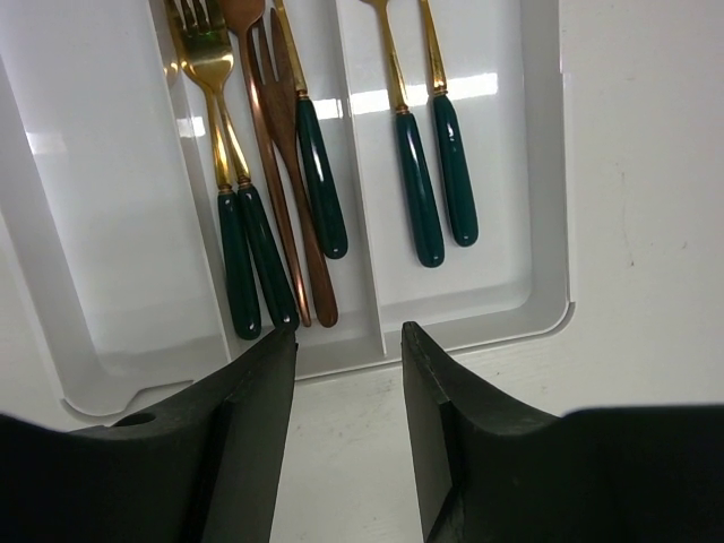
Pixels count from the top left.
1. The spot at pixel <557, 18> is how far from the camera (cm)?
20.6
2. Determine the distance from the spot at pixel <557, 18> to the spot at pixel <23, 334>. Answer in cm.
31.8
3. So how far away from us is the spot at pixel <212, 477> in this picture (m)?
0.067
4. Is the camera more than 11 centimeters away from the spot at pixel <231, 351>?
yep
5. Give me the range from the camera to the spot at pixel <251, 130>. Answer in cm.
22.8
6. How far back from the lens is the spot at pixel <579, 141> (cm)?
26.0
